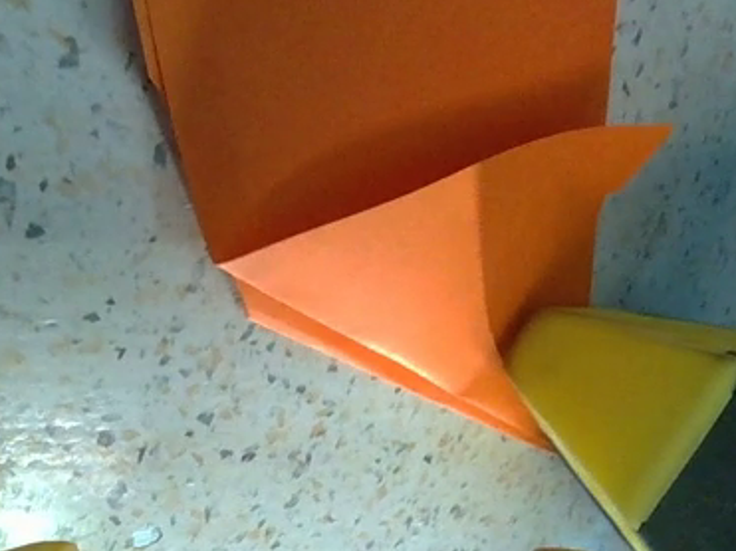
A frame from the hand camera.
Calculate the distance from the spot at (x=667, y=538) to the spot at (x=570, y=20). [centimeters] 9 cm.
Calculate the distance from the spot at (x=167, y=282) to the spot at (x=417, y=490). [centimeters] 8 cm.
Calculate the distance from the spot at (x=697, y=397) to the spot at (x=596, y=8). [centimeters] 7 cm.
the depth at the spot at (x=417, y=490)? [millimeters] 161 mm.
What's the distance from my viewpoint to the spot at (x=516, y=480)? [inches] 7 in.
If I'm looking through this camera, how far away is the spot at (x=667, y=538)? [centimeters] 14 cm.
